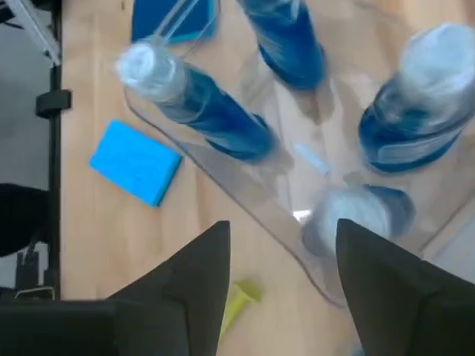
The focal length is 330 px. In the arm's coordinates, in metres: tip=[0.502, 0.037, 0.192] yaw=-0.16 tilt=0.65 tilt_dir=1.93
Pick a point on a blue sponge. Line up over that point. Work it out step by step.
Blue sponge: pixel (131, 159)
Going straight down, the gripper lands at: (343, 239)
Offset right in the picture ≈ -0.224 m
Offset up in the picture ≈ 0.088 m
Picture right, in the arm's axes = (cos(yaw), sin(yaw)) = (cos(-0.16), sin(-0.16)) = (0.987, -0.159)
Picture up, in the arm's axes = (-sin(yaw), cos(yaw)) = (0.159, 0.987)
Move = offset right × picture right + offset up × picture up = -0.224 × (0.987, -0.159) + 0.088 × (0.159, 0.987) = (-0.207, 0.122) m
Target = tip + move = (0.502, 0.037) + (-0.207, 0.122) = (0.295, 0.159) m
Length of the move = √((-0.207)² + 0.122²) = 0.240 m
Already lined up (within 0.02 m)? 0.240 ≥ 0.02, so no
